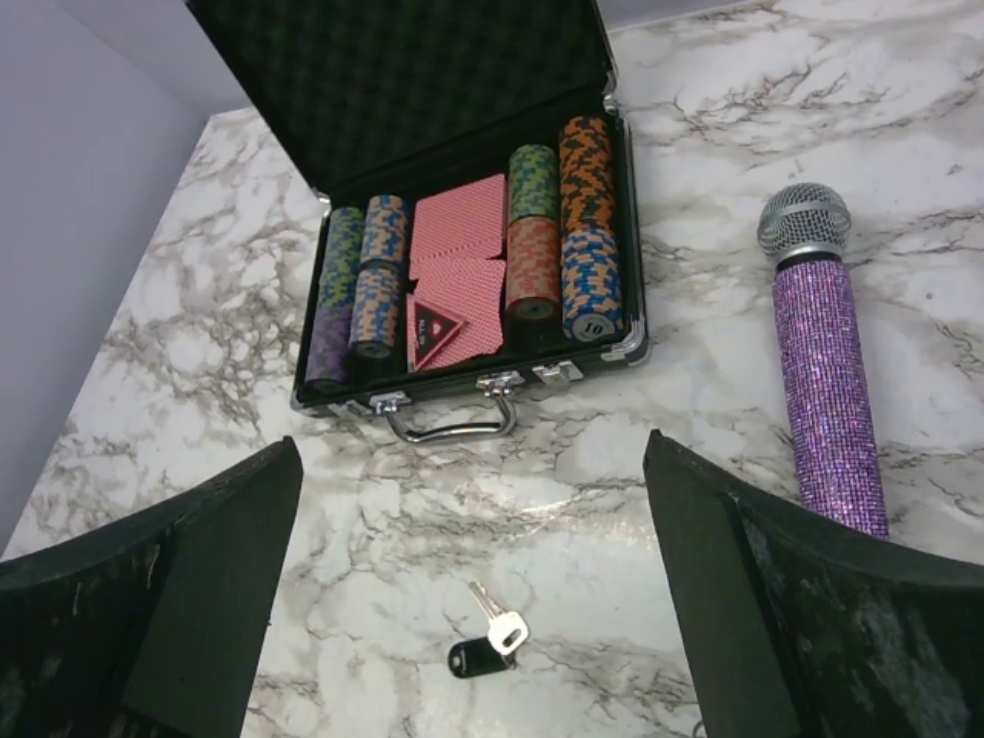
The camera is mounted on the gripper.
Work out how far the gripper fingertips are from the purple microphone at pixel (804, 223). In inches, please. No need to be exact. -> 11in from the fingertips.
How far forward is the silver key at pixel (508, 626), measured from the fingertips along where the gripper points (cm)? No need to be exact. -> Roughly 4cm ahead of the tips.
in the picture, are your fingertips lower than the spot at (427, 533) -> No.
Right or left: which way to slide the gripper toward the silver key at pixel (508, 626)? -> right
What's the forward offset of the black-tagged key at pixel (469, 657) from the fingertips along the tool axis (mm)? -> Close to 29mm.
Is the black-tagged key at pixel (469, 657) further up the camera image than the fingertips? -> No.
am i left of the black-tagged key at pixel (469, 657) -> no
